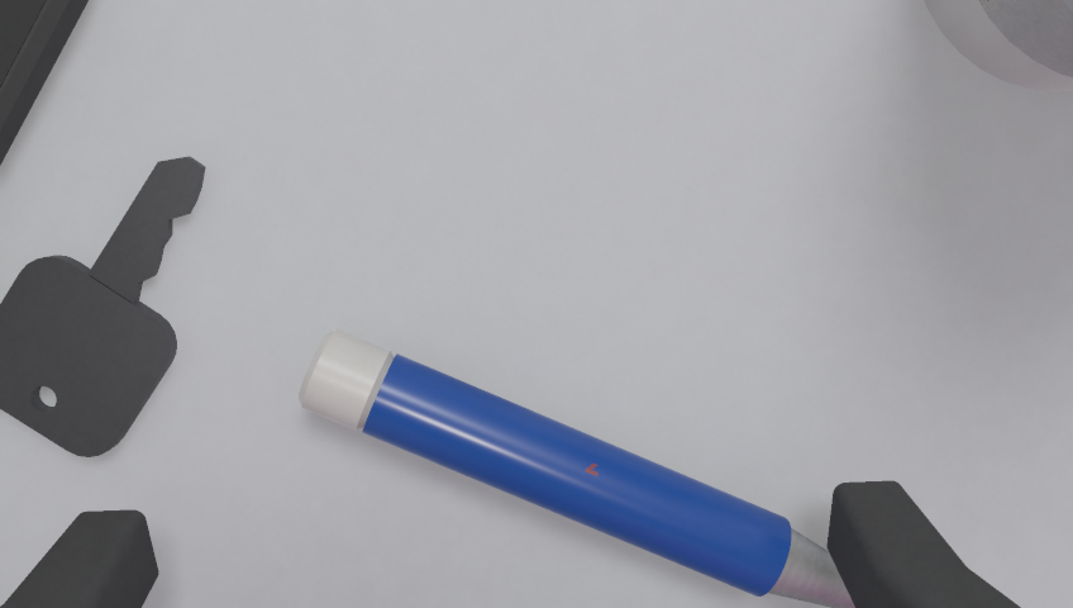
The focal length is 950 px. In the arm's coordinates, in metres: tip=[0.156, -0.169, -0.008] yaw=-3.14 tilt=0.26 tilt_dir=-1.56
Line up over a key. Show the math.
Key: pixel (95, 324)
Where the gripper would land: (494, 500)
Error right in the picture ≈ -0.060 m
Error up in the picture ≈ 0.031 m
Picture right, in the arm's axes = (cos(yaw), sin(yaw)) = (cos(-3.14), sin(-3.14)) = (-1.000, -0.002)
Picture up, in the arm's axes = (-sin(yaw), cos(yaw)) = (0.002, -1.000)
Move = error right × picture right + error up × picture up = -0.060 × (-1.000, -0.002) + 0.031 × (0.002, -1.000) = (0.060, -0.031) m
Goal = tip + move = (0.156, -0.169) + (0.060, -0.031) = (0.216, -0.200) m
Distance to move = √(0.060² + (-0.031)²) = 0.068 m
Lined up to begin with (within 0.02 m)? 0.068 ≥ 0.02, so no
